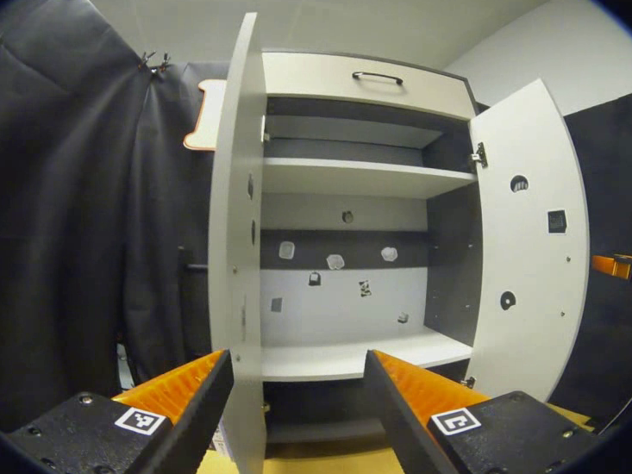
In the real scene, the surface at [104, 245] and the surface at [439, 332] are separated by 93.1 cm, point to point.
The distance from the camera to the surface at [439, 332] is 65.1 cm.
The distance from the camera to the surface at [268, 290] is 68.0 cm.
